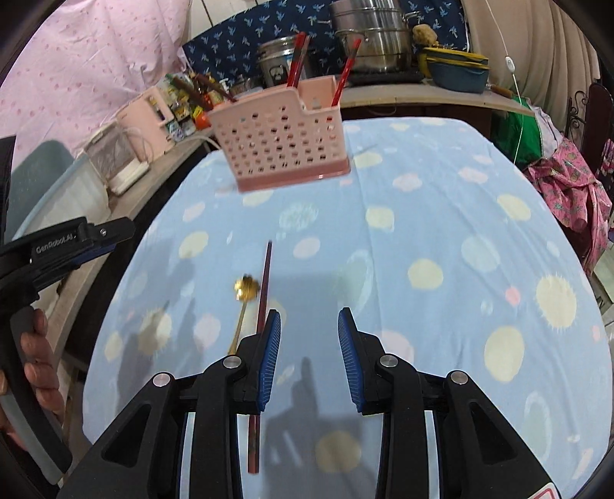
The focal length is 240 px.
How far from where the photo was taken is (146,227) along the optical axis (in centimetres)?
44.2

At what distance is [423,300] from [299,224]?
0.165 meters

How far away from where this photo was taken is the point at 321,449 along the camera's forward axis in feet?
0.428

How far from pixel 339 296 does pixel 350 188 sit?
6.37 inches

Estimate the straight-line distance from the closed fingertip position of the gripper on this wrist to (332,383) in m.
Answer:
0.070

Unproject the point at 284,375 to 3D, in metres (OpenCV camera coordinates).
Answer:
(-0.019, 0.094, 0.175)

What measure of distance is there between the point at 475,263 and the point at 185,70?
153.5cm

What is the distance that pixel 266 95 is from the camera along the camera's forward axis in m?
0.245

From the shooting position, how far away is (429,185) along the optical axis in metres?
0.274

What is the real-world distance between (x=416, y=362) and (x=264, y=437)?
0.130m

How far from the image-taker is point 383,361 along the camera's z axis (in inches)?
3.00

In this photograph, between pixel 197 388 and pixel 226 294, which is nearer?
pixel 197 388

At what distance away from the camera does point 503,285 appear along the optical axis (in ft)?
0.549

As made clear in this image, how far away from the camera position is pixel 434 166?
30.0 centimetres

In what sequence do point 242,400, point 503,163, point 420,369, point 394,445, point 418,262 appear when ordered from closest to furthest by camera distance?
point 394,445, point 242,400, point 420,369, point 418,262, point 503,163

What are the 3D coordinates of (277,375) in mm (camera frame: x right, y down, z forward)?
(-26, 95, 177)

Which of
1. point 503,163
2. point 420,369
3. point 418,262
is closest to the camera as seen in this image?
point 420,369

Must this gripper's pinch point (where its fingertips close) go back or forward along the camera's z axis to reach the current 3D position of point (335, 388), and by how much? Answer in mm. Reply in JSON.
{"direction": "forward", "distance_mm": 31}

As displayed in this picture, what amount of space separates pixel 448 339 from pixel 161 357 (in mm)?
280

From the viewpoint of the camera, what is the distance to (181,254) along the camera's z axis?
306 mm

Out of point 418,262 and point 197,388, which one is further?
point 418,262

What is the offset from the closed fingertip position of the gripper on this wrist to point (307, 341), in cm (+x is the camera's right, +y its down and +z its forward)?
(-0.2, 3.3, 6.1)

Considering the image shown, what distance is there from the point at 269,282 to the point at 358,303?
0.304 feet

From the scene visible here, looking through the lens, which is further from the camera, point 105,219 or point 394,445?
point 105,219

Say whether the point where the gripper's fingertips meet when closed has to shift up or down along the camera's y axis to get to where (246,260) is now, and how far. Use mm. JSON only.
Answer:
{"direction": "up", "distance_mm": 34}

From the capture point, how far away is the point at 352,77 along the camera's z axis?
0.643 metres

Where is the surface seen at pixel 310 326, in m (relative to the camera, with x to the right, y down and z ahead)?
(0.002, 0.058, 0.198)
